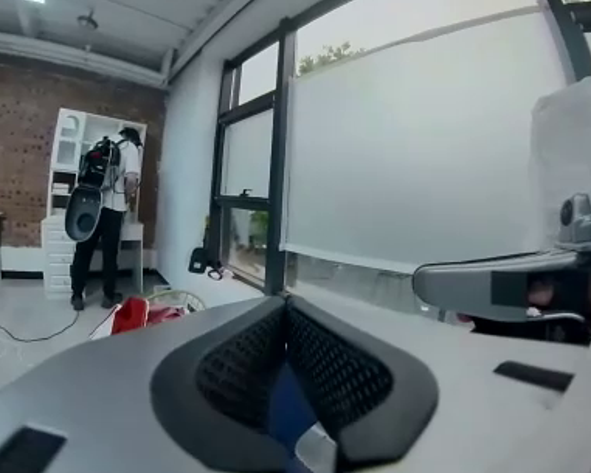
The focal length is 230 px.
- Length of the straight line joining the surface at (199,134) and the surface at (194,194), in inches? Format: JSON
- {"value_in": 25.6}
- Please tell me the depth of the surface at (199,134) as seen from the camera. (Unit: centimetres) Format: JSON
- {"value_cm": 219.0}
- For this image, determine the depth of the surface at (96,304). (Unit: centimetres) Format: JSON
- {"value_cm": 195.9}
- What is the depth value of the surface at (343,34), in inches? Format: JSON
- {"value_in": 51.1}
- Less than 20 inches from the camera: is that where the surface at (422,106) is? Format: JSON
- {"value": false}
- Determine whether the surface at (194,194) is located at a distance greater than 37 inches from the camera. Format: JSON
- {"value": true}
